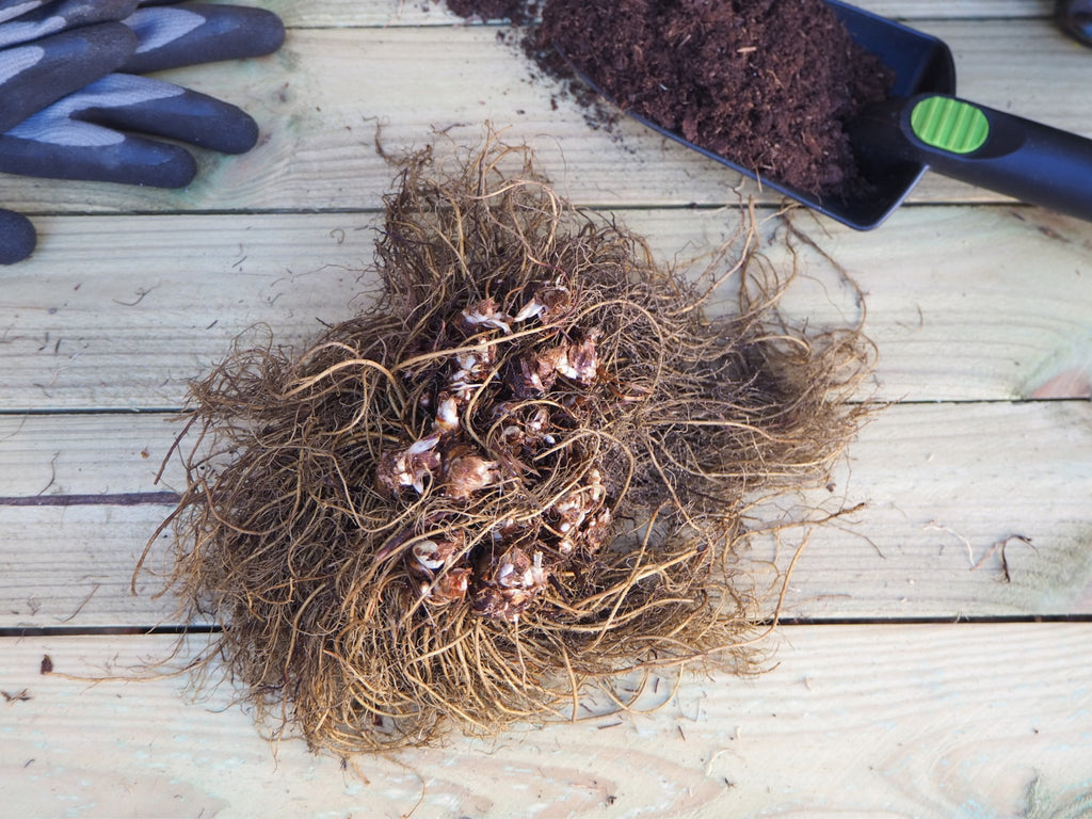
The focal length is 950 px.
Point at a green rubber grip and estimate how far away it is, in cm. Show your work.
Pixel: (949, 125)
Edge pixels: (910, 114), (989, 135)
Apparent size = √((989 − 910)² + (135 − 114)²) = 82 px
Physical size ≈ 3.6 cm
Depth = focal length × physical size ÷ apparent size = 950 × 3.6 ÷ 82 = 41.7 cm
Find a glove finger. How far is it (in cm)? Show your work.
Pixel: (163, 111)
Edge pixels: (58, 102), (257, 131)
Apparent size = √((257 − 58)² + (131 − 102)²) = 201 px
Physical size ≈ 9.5 cm
Depth = focal length × physical size ÷ apparent size = 950 × 9.5 ÷ 201 = 44.9 cm
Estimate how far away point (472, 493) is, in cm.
38.7
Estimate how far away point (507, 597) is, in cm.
39.2
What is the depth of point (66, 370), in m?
0.457
